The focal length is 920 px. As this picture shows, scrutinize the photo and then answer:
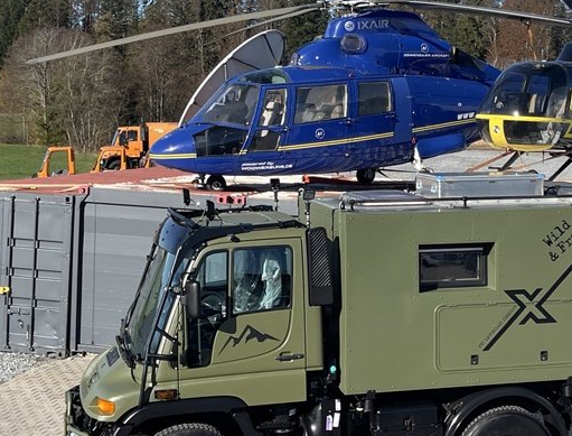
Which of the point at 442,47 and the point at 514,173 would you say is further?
the point at 442,47

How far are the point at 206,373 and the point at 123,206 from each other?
5.83 metres

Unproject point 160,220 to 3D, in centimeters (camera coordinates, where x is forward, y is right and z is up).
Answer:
(1263, -168, -2)

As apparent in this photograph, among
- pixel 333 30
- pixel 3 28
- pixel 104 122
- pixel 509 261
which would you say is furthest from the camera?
pixel 3 28

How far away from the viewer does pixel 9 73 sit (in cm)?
6794

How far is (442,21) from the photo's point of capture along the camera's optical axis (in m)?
64.8

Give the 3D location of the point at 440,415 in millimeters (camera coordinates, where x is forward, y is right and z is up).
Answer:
(7665, 1289, -1639)

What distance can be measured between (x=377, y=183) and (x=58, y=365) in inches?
207

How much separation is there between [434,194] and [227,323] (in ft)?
6.66

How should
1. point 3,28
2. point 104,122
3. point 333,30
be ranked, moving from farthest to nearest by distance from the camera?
point 3,28
point 104,122
point 333,30

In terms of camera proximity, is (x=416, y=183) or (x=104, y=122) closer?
(x=416, y=183)

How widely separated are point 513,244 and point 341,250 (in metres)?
1.41

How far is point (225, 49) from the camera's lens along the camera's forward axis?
56.3 m

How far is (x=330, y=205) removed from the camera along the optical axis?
7.67 meters

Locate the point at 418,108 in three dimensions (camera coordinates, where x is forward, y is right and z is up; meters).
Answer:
(13.72, 2.00, 1.66)

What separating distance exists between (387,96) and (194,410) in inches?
288

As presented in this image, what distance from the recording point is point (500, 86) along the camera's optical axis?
44.8 ft

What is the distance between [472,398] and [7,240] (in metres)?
7.98

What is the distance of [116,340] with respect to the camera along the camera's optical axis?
7859mm

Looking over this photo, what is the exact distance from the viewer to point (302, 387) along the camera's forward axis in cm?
739

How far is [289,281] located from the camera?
7.29 meters

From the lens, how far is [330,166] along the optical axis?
1350 cm

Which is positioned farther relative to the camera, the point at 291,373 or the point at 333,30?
the point at 333,30
